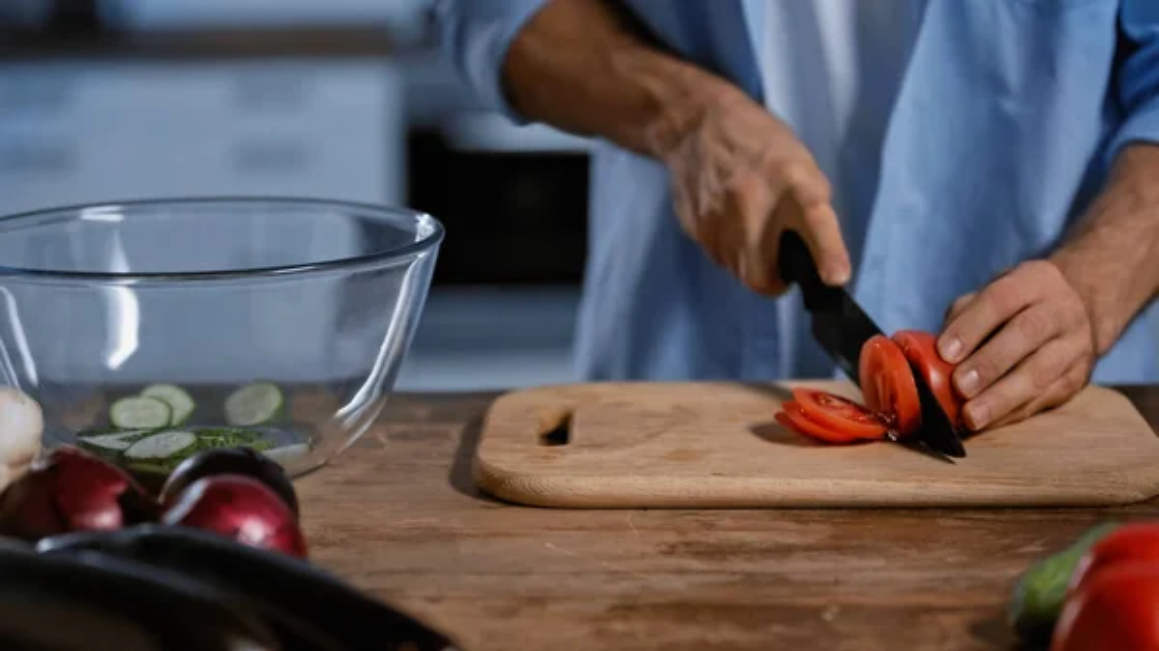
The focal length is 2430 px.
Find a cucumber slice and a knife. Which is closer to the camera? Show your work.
Cucumber slice: at (161, 445), depth: about 133.0 cm
Knife: at (854, 335), depth: about 149.4 cm
Depths: 133.0 < 149.4
Answer: cucumber slice
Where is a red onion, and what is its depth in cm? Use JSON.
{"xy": [238, 512], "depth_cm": 114.7}
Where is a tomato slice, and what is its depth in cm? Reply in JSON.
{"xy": [889, 385], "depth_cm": 140.8}
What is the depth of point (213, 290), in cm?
130.2
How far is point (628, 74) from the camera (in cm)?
171.6
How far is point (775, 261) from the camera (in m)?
1.569
